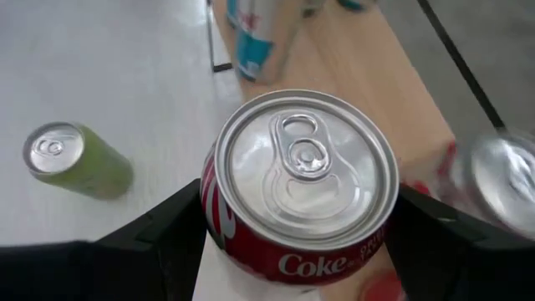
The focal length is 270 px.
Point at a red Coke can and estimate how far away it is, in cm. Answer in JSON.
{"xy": [298, 186], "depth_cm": 7.9}
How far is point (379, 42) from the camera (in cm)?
31.3
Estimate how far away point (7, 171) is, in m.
0.365
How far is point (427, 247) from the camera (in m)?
0.073
